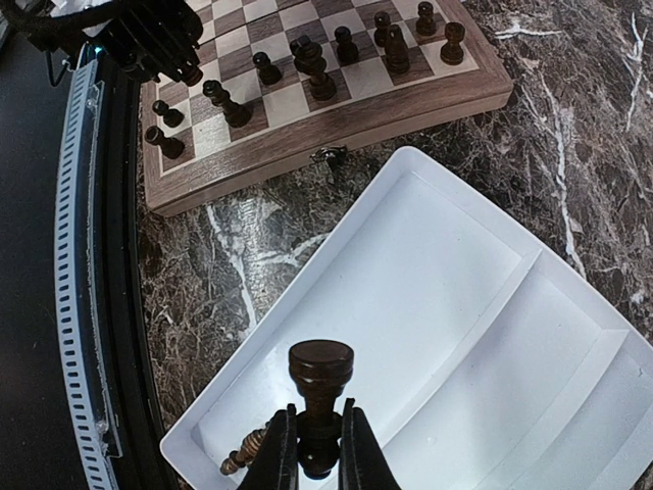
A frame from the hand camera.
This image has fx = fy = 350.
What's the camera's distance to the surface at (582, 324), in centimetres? It's about 18.2cm away.
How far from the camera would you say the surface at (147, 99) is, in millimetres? Estimated at 272mm.
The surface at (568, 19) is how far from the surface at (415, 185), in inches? Close to 9.4in.
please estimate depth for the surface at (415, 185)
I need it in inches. Close to 8.9in.
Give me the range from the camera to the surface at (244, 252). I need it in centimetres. 25.0cm from the camera.
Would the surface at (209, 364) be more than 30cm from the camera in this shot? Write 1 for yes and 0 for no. 0
